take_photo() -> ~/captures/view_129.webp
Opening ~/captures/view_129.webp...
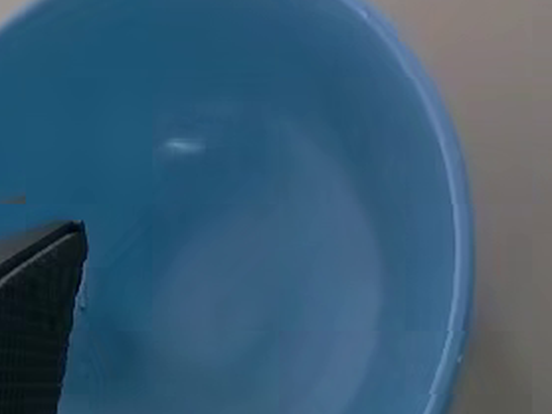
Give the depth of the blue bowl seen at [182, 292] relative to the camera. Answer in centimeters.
Around 19.6 cm.
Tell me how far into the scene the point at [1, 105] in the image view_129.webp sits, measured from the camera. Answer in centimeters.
Close to 18.6 cm.
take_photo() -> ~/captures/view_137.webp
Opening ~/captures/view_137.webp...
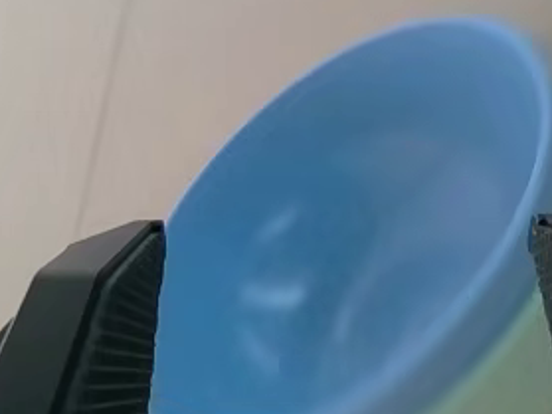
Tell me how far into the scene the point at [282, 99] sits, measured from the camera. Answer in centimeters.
About 26.2 cm.
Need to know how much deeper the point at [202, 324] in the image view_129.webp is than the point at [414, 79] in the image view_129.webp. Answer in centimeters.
Something like 5.5 cm.
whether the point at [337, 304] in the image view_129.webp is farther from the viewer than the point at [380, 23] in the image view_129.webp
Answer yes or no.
Yes.
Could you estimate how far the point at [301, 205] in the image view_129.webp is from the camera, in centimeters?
Around 18.8 cm.
